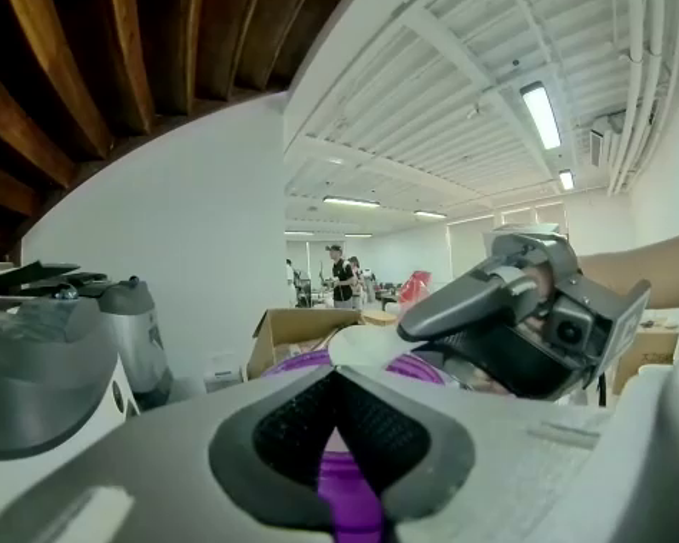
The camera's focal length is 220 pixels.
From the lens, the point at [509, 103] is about 1.27 m away.
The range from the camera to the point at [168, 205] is 0.98 m.
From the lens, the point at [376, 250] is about 5.22 m away.
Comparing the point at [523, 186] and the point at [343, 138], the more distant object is the point at [523, 186].
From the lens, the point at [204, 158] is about 1.07 m away.
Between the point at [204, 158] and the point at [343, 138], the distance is 1.66 m.
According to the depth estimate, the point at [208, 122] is 1.04 m from the camera.
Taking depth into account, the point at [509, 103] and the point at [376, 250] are 4.09 m apart.
